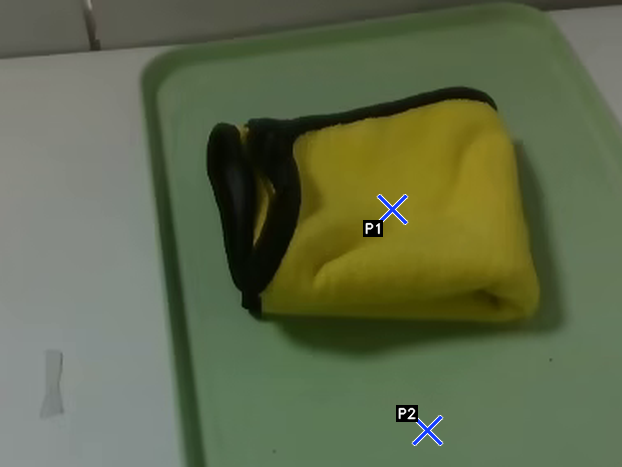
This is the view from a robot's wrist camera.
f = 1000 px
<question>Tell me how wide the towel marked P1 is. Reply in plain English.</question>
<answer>Around 14.8 centimeters, I'd say.</answer>
